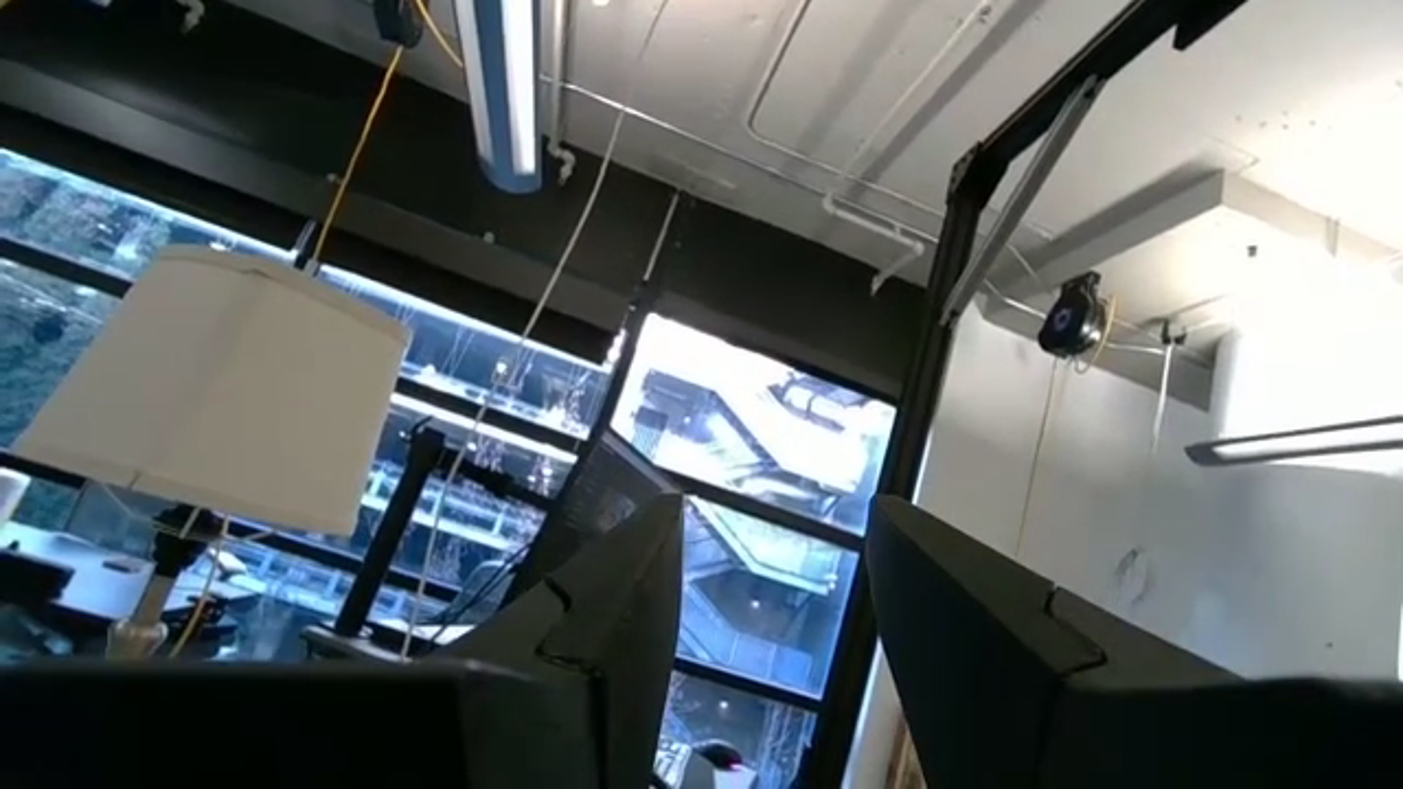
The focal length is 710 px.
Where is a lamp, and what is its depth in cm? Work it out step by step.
Pixel: (209, 395)
Edges: (80, 360), (309, 529)
Span in the image = √((309 − 80)² + (529 − 360)²) = 285 px
Physical span ≈ 21.8 cm
Distance from the camera = focal length × physical span / span in the image = 710 × 21.8 / 285 = 54.3 cm
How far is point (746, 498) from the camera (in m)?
3.725
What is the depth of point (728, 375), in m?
3.804
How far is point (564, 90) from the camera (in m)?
3.429
